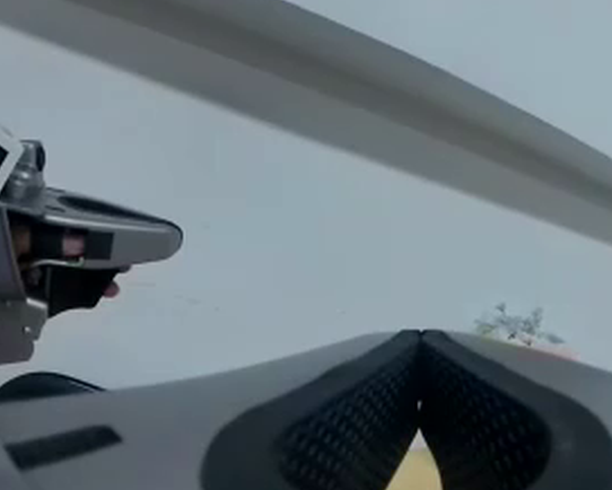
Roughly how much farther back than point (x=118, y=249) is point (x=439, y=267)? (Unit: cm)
44.9 cm
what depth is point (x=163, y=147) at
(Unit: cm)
62.0 cm
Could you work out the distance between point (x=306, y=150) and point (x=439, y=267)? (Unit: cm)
36.3 cm
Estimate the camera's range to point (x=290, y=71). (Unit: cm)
62.8 cm
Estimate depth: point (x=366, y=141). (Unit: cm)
65.2 cm
